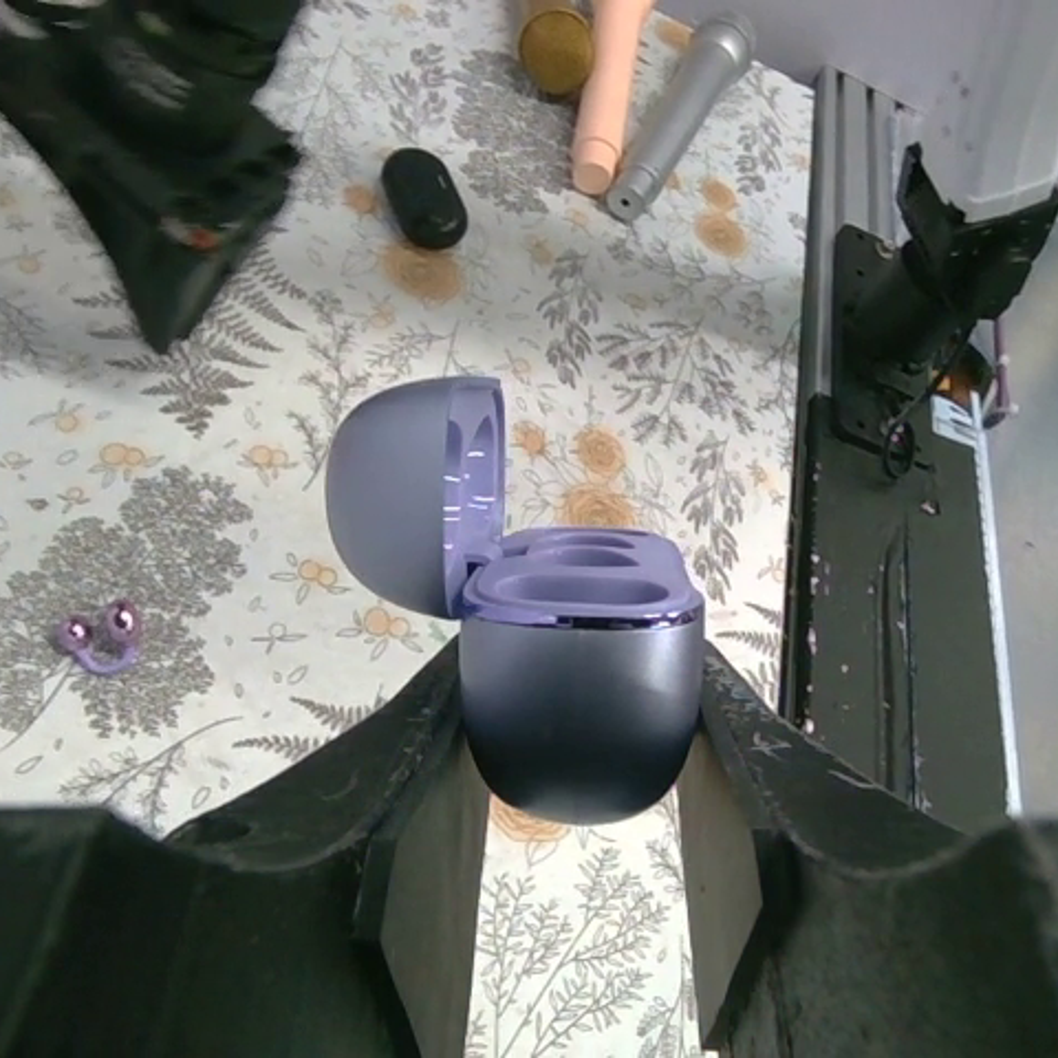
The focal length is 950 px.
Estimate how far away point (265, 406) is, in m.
0.442
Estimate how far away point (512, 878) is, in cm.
37.9
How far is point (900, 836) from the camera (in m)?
0.073
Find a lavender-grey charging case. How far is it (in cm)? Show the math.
Pixel: (576, 600)
Edge pixels: (401, 386), (664, 793)
Apparent size = √((664 − 401)² + (793 − 386)²) = 485 px
Physical size ≈ 5.3 cm
Depth = focal length × physical size / apparent size = 950 × 5.3 / 485 = 10.4 cm
